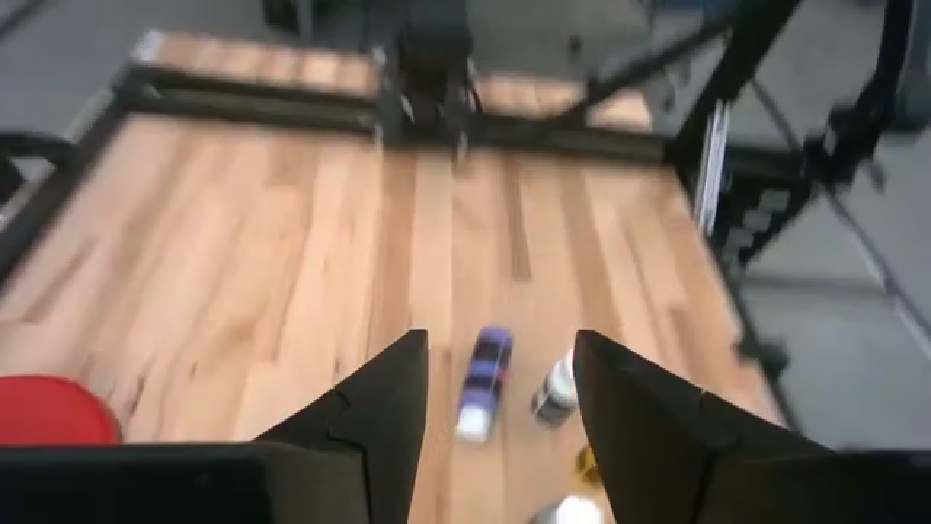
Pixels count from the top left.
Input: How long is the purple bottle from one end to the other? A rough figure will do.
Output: around 4 inches
